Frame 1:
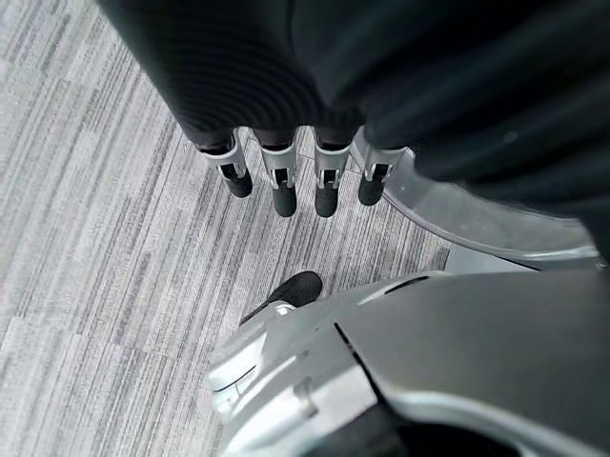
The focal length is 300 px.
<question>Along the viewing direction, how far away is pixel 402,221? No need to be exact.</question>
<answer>58 cm</answer>
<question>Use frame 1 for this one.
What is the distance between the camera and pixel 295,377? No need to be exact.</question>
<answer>10 cm</answer>
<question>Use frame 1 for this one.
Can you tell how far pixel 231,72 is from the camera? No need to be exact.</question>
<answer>7 cm</answer>
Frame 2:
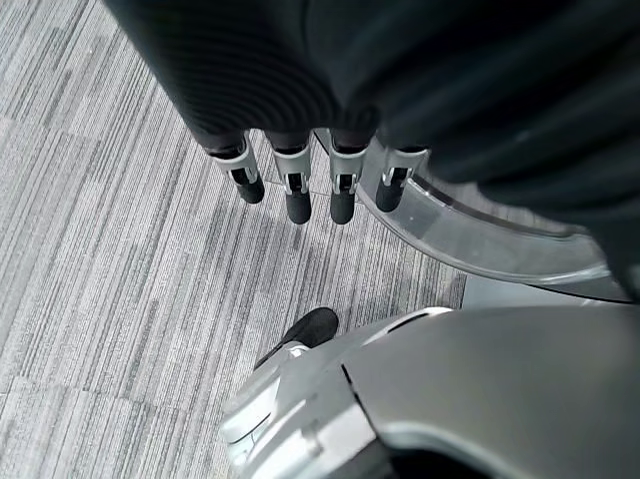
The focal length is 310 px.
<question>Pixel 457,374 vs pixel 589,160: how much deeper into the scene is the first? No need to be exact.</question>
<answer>3 cm</answer>
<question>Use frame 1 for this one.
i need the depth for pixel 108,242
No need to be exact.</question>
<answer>52 cm</answer>
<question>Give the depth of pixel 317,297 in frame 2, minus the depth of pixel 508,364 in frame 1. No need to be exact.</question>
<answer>49 cm</answer>
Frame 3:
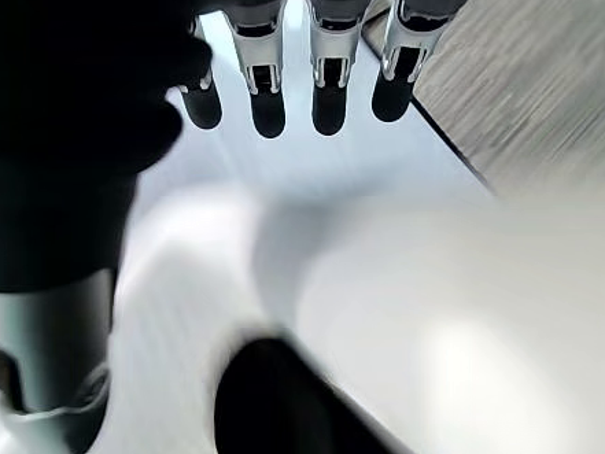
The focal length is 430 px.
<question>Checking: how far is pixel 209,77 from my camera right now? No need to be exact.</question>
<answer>18 cm</answer>
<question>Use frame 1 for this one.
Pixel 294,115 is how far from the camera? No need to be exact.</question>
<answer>8 cm</answer>
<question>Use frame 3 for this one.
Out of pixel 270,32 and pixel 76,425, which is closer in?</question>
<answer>pixel 76,425</answer>
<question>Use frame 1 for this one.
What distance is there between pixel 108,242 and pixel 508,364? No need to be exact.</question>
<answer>61 cm</answer>
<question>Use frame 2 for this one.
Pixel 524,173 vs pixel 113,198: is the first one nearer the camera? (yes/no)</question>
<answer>yes</answer>
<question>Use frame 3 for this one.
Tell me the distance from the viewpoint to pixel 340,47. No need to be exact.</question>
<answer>17 cm</answer>
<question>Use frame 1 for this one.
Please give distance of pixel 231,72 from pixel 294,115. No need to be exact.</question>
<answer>2 cm</answer>
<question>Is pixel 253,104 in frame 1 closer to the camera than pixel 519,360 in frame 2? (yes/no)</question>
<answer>yes</answer>
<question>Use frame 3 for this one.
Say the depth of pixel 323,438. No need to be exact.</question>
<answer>17 cm</answer>
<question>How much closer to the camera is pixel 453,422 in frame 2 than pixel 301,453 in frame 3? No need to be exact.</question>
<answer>9 cm</answer>
